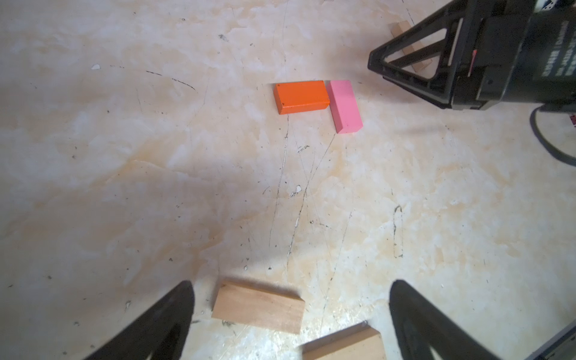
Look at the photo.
Q1. how far should the hand go to the side and up or down to be in front of the light pink block at (340, 93)
Use cm.
A1. 6.1 cm right, 6.3 cm up

Q2. how far do my fingers have to go to hit the orange block at (298, 96), each way
Use cm.
A2. 0.9 cm right, 6.2 cm up, 17.9 cm forward

Q3. How much further along its pointing direction must the tool tip go to reach the level of the light pink block at (340, 93)? Use cm.
A3. 20.0 cm

